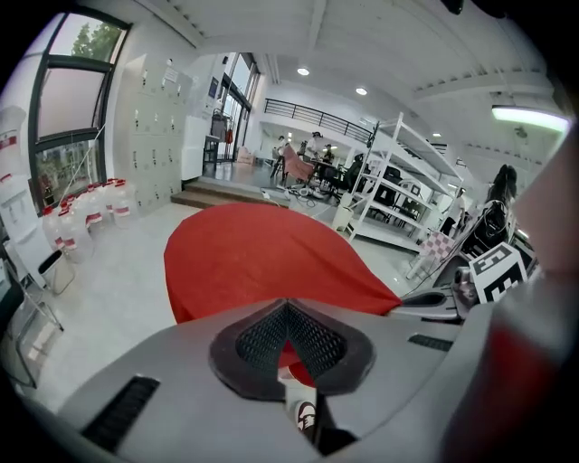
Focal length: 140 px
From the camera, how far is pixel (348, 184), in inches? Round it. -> The depth is 98 inches.
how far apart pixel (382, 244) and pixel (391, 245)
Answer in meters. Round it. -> They're about 0.31 meters apart.
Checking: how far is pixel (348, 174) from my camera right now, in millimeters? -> I'd estimate 2454 millimeters.
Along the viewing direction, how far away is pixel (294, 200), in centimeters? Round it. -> Around 225 centimeters.
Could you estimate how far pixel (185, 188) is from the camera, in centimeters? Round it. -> It's roughly 182 centimeters from the lens.
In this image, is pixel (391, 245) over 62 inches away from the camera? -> Yes
